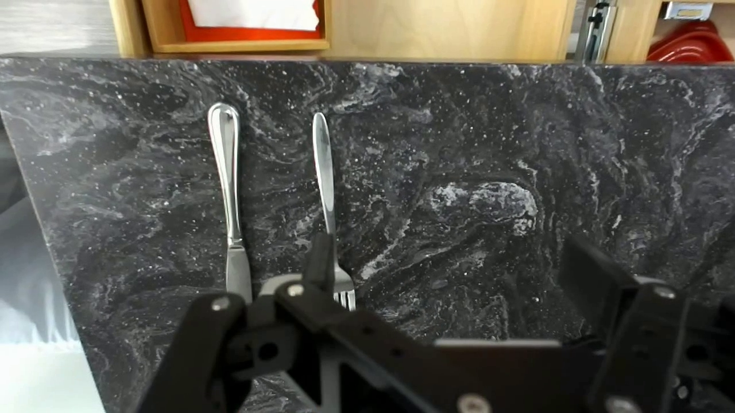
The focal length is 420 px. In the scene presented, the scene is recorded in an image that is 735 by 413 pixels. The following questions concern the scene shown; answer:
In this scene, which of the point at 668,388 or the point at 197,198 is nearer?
the point at 668,388

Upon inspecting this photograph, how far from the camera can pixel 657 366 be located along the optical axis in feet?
0.27

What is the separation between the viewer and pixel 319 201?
1.092ft

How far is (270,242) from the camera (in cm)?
34.4

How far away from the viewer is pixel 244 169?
317 mm

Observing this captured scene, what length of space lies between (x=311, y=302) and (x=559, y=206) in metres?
0.30

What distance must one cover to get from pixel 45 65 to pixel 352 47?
0.26m

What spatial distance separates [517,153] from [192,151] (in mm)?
246

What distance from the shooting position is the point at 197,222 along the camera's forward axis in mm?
332

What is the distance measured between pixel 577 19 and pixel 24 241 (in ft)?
2.73

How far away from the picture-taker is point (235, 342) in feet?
0.32

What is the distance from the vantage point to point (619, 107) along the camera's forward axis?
0.32 meters

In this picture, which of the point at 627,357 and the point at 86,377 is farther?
the point at 86,377

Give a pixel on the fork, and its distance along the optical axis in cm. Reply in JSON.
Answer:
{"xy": [324, 172], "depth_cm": 32.0}

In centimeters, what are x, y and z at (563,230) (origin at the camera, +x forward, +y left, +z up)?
(36.5, -16.8, -2.0)

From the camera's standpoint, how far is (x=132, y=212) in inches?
12.73

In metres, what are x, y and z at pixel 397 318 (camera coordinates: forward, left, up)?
(0.389, -0.025, -0.102)

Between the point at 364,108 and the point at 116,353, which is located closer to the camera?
the point at 364,108
